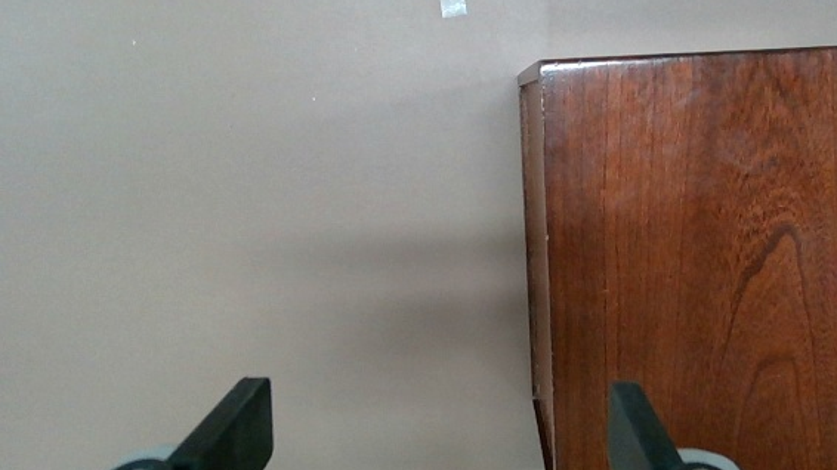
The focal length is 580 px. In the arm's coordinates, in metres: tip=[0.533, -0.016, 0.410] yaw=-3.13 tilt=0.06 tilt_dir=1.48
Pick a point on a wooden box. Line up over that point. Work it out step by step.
Wooden box: at (731, 204)
Where the gripper would land: (470, 177)
Gap right in the image ≈ 0.172 m
Gap up in the image ≈ 0.011 m, after correcting for the viewing angle (in raw pixels, the point is below the landing spot)
Image right, in the arm's axes = (cos(yaw), sin(yaw)) = (cos(-3.13), sin(-3.13)) = (-1.000, -0.012)
Image up, in the arm's axes = (-sin(yaw), cos(yaw)) = (0.012, -1.000)
Move = gap right * image right + gap up * image up = 0.172 * (-1.000, -0.012) + 0.011 * (0.012, -1.000) = (-0.172, -0.013) m
Target = tip + move = (0.533, -0.016) + (-0.172, -0.013) = (0.361, -0.029) m
Distance to move = sqrt((-0.172)^2 + (-0.013)^2) = 0.172 m
Lined up before the move (within 0.02 m)? 0.172 >= 0.02, so no
